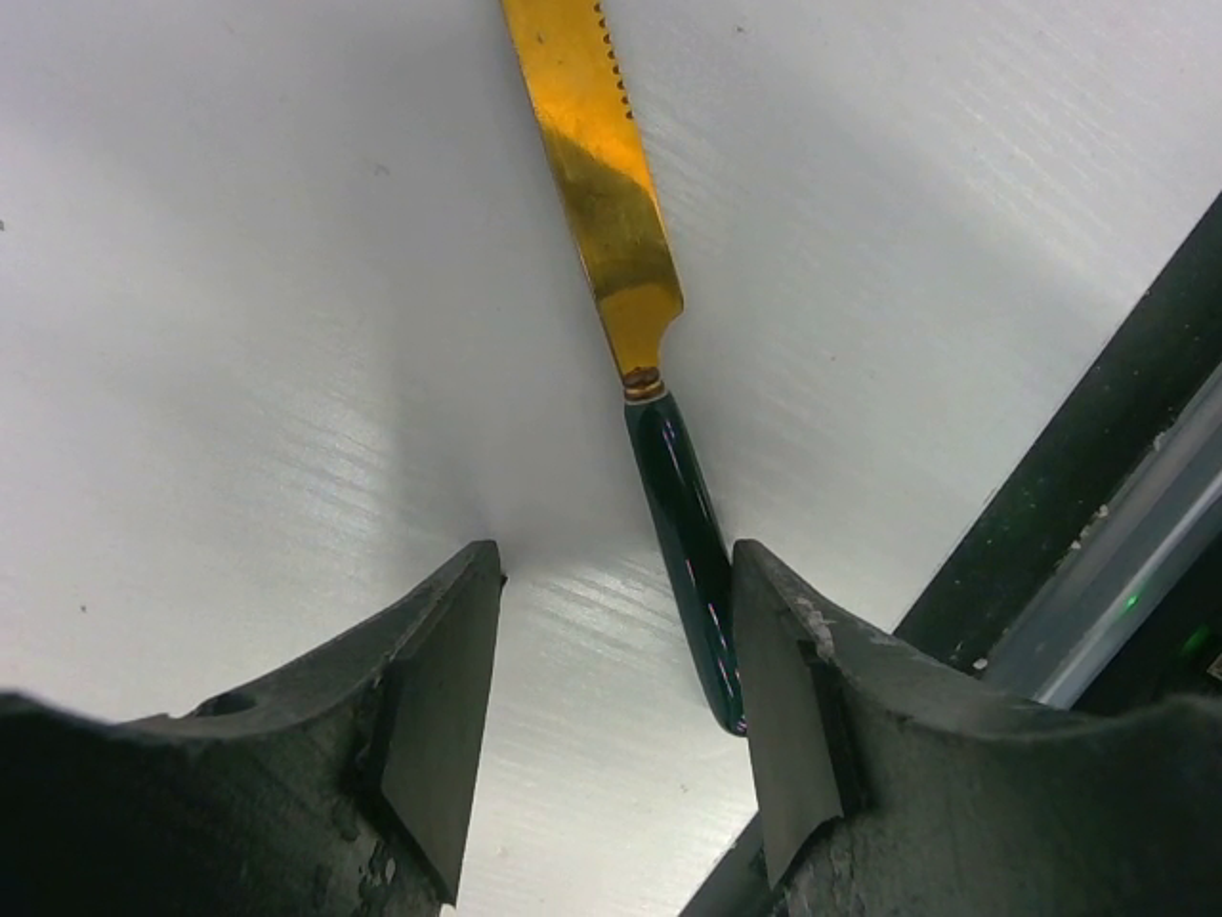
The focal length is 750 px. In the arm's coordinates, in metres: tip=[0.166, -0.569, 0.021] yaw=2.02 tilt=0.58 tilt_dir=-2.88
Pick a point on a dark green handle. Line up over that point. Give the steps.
Dark green handle: pixel (690, 535)
Spot straight below the gripper: (609, 548)
Gap right in the image ≈ 0.015 m
Gap up in the image ≈ 0.006 m
Image right, in the arm's axes = (cos(yaw), sin(yaw)) = (cos(2.02), sin(2.02)) = (-0.434, 0.901)
Image up, in the arm's axes = (-sin(yaw), cos(yaw)) = (-0.901, -0.434)
Move = gap right × image right + gap up × image up = 0.015 × (-0.434, 0.901) + 0.006 × (-0.901, -0.434) = (-0.012, 0.011) m
Goal = tip + move = (0.166, -0.569) + (-0.012, 0.011) = (0.154, -0.558) m
Length of the move = √((-0.012)² + 0.011²) = 0.016 m
Lined up already (within 0.02 m)? 0.016 < 0.02, so yes
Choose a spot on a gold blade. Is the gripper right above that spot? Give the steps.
Gold blade: pixel (569, 67)
Spot straight below the gripper: (609, 548)
Gap right in the image ≈ -0.006 m
Gap up in the image ≈ 0.087 m
Image right, in the arm's axes = (cos(yaw), sin(yaw)) = (cos(2.02), sin(2.02)) = (-0.434, 0.901)
Image up, in the arm's axes = (-sin(yaw), cos(yaw)) = (-0.901, -0.434)
Move = gap right × image right + gap up × image up = -0.006 × (-0.434, 0.901) + 0.087 × (-0.901, -0.434) = (-0.076, -0.043) m
Goal = tip + move = (0.166, -0.569) + (-0.076, -0.043) = (0.090, -0.612) m
Length of the move = √((-0.076)² + (-0.043)²) = 0.087 m
Lined up (within 0.02 m)? 0.087 ≥ 0.02, so no
